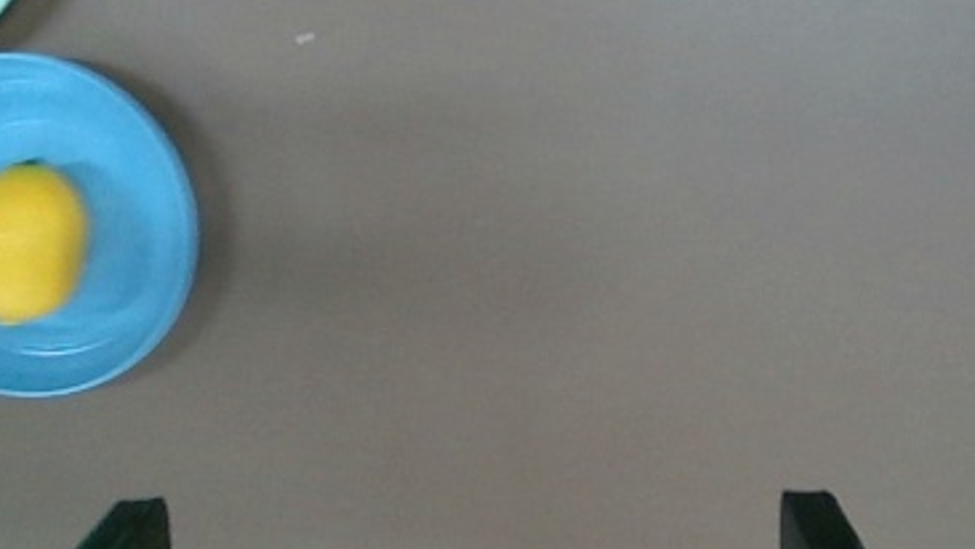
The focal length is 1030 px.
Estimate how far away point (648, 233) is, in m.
0.597
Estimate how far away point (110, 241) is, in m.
0.594
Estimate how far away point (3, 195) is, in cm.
54.5
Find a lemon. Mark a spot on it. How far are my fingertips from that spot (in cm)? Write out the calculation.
Where the fingertips would meet: at (477, 512), depth ≈ 16.4 cm
Lemon: at (25, 219), depth ≈ 54.3 cm
Forward = object depth - fingertip depth = 54.3 - 16.4 = 37.9 cm
Right of the fingertips ≈ -26.4 cm
Down from the fingertips ≈ -1.6 cm
Total distance = √(forward² + right² + down²) = √(37.9² + (-26.4)² + (-1.6)²) = 46.2 cm
